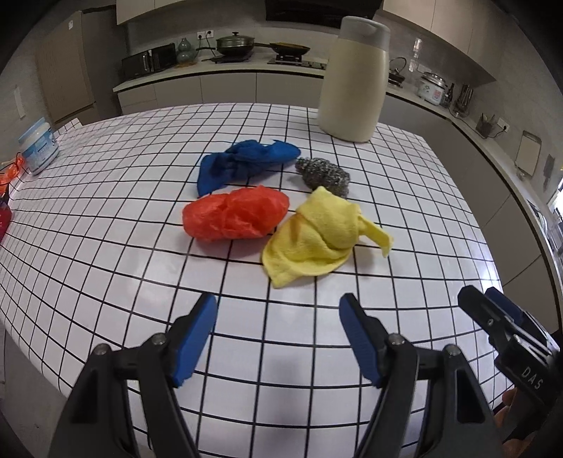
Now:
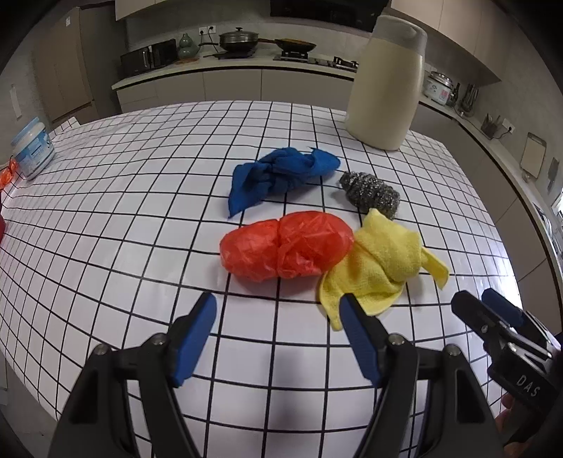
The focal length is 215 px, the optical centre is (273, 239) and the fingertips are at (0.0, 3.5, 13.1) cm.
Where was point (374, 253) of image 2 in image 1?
[311, 219]
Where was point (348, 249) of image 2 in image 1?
[281, 213]
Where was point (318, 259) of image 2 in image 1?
[255, 222]
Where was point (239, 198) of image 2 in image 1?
[206, 182]
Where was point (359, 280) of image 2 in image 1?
[297, 244]
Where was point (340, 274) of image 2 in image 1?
[283, 240]
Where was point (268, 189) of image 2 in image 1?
[231, 174]
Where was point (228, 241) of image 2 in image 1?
[187, 209]
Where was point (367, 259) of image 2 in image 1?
[304, 225]
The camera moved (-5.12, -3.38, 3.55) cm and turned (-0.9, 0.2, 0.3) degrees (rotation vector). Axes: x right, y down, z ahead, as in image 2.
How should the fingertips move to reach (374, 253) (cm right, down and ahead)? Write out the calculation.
In image 1: (311, 219)
Lens distortion: too large to triangulate
Estimated depth ≈ 17.0 cm
Right of the camera ≈ 8.7 cm
Down from the camera ≈ 1.1 cm
From the fingertips = (right, down, depth) - fingertips = (8.7, 1.1, 17.0) - (0.0, 3.5, 13.1) = (8.7, -2.4, 3.9) cm
Is that point where the fingertips would close? no
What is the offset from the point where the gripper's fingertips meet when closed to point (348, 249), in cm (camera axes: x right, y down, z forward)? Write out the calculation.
In image 1: (281, 213)
Lens distortion: small
With the camera's turn undone = (281, 213) rotated by (0.9, -0.2, -0.3) degrees = (280, 210)
Parallax in x = 280 - 348 = -68 px
Pixels from centre = 280 - 273 = 7 px
Depth = (focal length × move right - pixels from centre × move ahead) / parallax = (215 × (-5.12) - 7 × 3.55) / (-68) = (-1100.8 - 24.85) / (-68) = -1125.65 / (-68) = 16.6 cm
Right of the camera ≈ 6.0 cm
Down from the camera ≈ 0.7 cm
From the fingertips = (right, down, depth) - fingertips = (6.0, 0.7, 16.6) - (0.0, 3.5, 13.1) = (6.0, -2.8, 3.5) cm
Is that point where the fingertips would close? no
